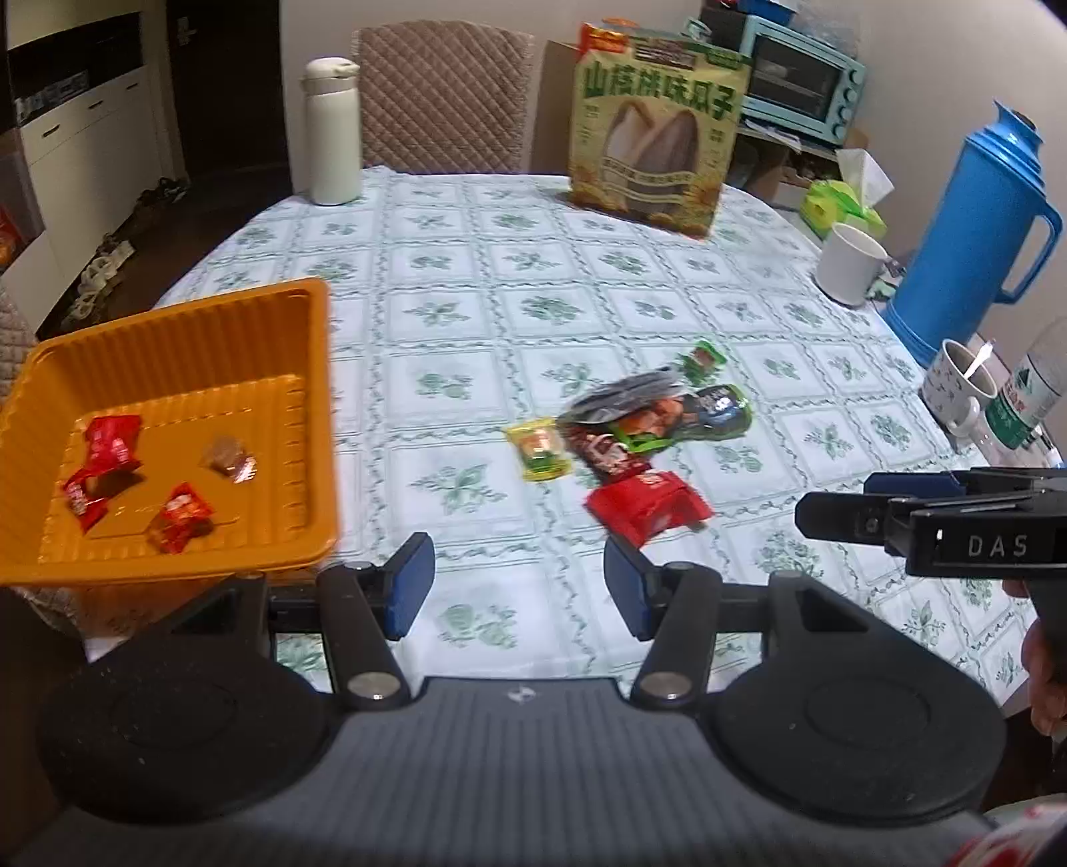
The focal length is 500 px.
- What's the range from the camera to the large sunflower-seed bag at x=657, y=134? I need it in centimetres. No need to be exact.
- 49 cm.
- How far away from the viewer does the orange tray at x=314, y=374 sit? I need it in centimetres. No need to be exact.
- 26 cm.
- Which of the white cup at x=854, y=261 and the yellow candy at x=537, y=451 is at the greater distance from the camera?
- The white cup.
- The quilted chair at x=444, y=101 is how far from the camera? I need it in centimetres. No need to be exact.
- 101 cm.
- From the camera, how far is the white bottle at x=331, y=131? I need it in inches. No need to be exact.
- 19 in.
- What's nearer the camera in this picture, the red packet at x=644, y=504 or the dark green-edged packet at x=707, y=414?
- The red packet.
